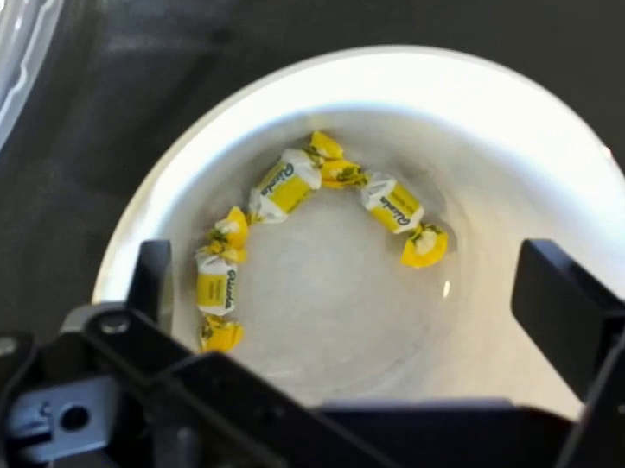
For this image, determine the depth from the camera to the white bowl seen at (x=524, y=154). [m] 0.200 metres.
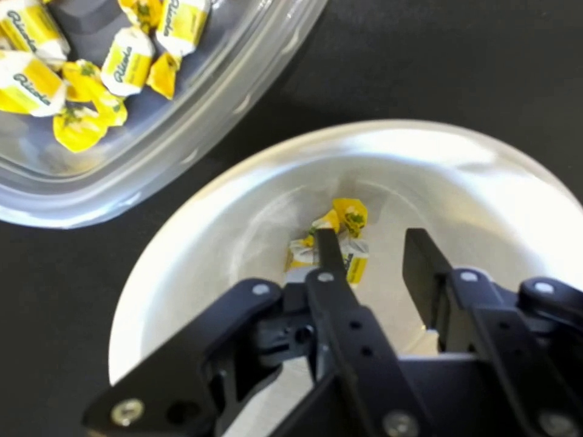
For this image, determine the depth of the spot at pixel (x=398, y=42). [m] 0.186 metres.
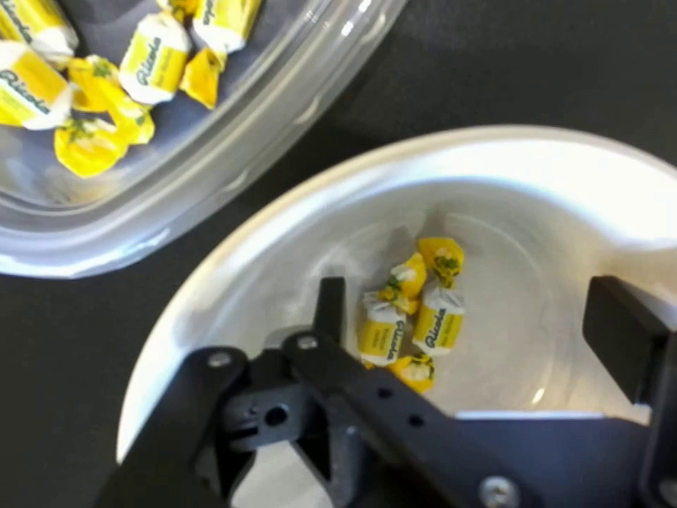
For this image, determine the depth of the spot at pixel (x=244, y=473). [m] 0.114 metres.
